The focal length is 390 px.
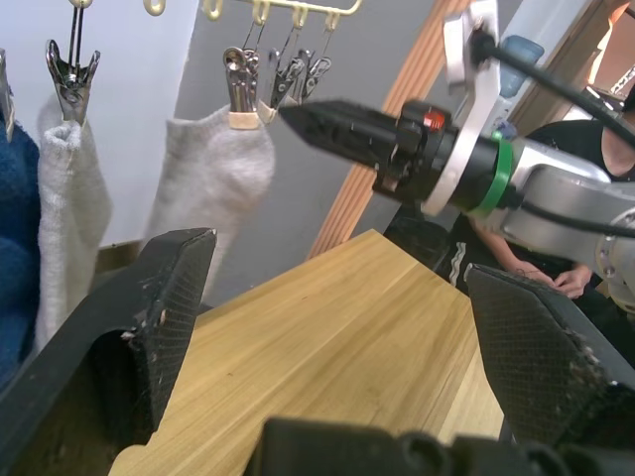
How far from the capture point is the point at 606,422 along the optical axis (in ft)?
0.208

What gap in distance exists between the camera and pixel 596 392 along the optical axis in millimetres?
63

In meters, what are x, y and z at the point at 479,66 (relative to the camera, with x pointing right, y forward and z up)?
(0.087, 0.207, 0.092)

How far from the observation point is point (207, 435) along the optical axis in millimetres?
295

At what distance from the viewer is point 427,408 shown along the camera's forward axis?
1.246 ft

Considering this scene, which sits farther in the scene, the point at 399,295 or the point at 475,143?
the point at 399,295

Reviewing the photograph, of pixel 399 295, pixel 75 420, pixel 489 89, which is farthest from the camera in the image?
pixel 399 295

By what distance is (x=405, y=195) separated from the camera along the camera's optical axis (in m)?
0.250

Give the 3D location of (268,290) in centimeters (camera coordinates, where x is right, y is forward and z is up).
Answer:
(-5.8, 46.4, -6.2)

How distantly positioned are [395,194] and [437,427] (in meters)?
0.243

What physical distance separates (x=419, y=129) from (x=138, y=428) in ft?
0.681

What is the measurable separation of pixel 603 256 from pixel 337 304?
29.9 centimetres

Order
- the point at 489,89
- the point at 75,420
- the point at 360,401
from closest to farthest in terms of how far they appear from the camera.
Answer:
the point at 75,420 < the point at 489,89 < the point at 360,401

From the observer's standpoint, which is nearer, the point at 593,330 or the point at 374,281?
the point at 593,330

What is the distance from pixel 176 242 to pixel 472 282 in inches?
3.05

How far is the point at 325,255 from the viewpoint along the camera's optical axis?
1.870 feet

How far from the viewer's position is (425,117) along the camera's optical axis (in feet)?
0.758

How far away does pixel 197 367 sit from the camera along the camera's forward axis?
0.344m

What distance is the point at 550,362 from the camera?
0.073 metres

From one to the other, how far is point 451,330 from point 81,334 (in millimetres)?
487

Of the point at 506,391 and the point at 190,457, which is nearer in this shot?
the point at 506,391

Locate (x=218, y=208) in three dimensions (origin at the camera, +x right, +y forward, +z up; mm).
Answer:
(-76, 302, 22)
